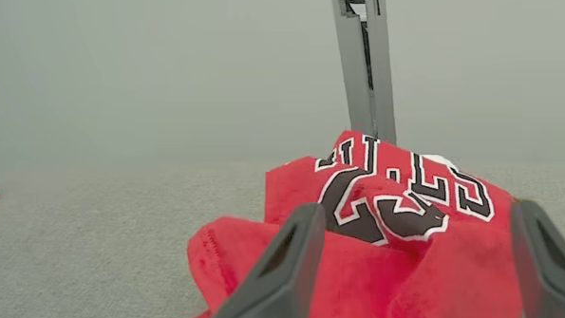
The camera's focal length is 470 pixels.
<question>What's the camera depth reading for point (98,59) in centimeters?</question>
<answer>90.1 centimeters</answer>
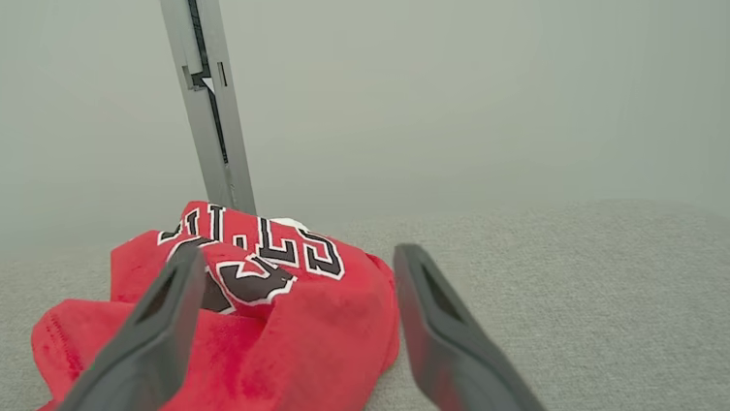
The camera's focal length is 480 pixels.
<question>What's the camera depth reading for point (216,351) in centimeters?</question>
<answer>22.0 centimeters</answer>
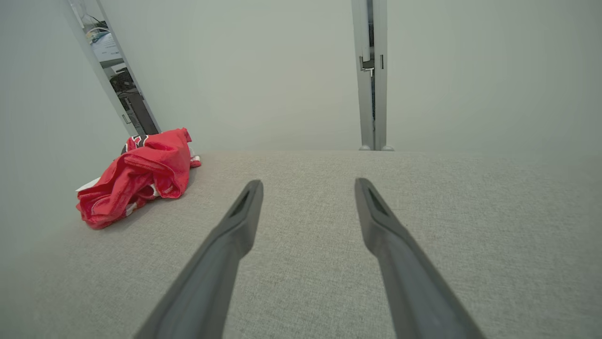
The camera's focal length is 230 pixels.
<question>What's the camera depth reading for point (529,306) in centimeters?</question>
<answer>16.8 centimeters</answer>
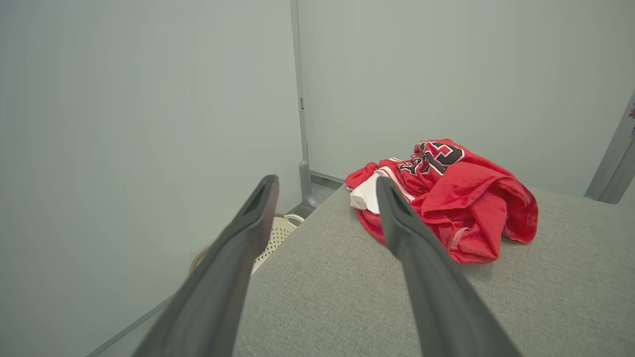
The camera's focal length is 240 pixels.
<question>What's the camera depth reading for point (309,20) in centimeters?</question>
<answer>84.5 centimeters</answer>
